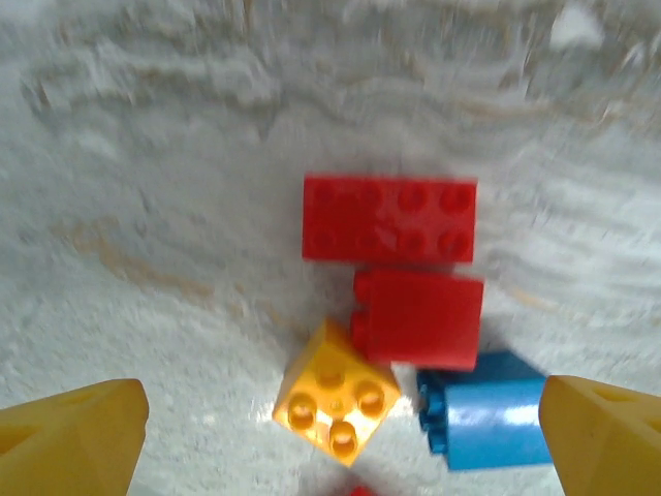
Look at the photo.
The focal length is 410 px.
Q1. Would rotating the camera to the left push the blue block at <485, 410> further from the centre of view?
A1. Yes.

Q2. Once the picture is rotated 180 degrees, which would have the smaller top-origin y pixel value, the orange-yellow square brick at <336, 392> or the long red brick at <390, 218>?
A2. The orange-yellow square brick.

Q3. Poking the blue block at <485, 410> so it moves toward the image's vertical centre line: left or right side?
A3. Right.

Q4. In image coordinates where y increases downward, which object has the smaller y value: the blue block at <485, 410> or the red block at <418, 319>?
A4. The red block.

